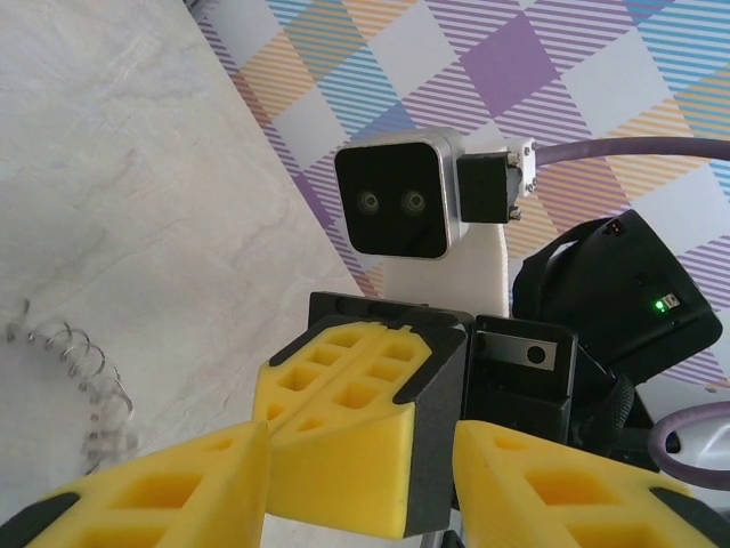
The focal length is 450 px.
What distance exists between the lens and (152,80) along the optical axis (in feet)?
1.450

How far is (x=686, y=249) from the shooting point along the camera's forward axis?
54.6 centimetres

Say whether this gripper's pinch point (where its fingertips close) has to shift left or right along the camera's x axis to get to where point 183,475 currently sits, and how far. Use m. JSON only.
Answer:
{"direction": "left", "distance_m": 0.029}

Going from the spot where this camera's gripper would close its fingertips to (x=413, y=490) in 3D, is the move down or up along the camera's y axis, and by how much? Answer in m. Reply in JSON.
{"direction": "down", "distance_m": 0.018}

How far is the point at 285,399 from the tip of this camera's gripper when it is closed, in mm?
31

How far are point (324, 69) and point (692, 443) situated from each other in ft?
1.914

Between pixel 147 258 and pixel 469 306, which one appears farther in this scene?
pixel 147 258

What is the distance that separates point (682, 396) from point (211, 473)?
0.285m

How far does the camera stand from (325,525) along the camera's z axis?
0.334 feet

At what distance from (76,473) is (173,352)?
0.100 meters

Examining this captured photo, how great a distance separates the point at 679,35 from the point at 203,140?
53.1cm

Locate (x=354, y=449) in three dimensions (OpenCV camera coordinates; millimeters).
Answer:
(-1, 40, 103)

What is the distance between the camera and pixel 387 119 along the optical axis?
612 millimetres

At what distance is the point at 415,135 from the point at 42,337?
0.233 metres

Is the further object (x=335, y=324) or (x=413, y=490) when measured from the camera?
(x=335, y=324)

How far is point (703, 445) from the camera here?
22.5 centimetres

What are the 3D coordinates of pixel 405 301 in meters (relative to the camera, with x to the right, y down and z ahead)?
(0.019, 0.011, 0.180)

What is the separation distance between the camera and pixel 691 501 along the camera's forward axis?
6.1 centimetres

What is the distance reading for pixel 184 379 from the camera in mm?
311

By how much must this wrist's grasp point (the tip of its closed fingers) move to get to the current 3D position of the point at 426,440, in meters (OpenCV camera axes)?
(0.016, 0.007, 0.021)

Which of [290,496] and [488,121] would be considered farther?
[488,121]

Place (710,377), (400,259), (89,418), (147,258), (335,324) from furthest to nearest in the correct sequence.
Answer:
(710,377)
(147,258)
(89,418)
(400,259)
(335,324)

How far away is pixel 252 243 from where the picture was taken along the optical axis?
1.492 ft

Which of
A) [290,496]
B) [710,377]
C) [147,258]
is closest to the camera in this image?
[290,496]

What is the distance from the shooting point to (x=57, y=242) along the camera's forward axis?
11.06 inches

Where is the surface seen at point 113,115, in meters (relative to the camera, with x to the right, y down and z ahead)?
(-0.207, -0.135, 0.375)
